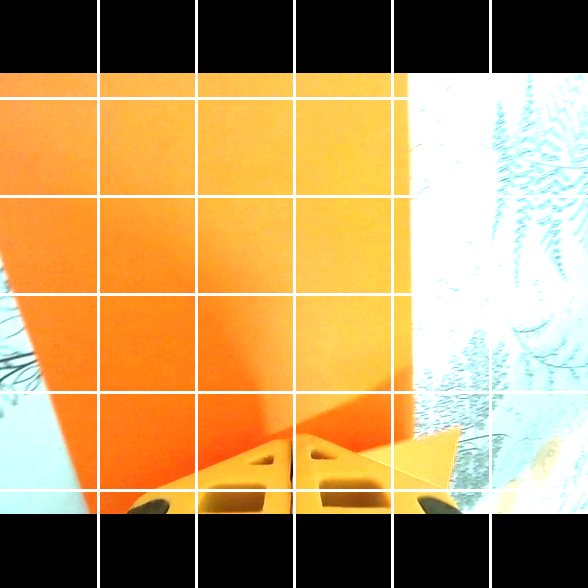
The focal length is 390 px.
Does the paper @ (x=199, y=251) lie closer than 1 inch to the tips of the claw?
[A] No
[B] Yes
[A] No
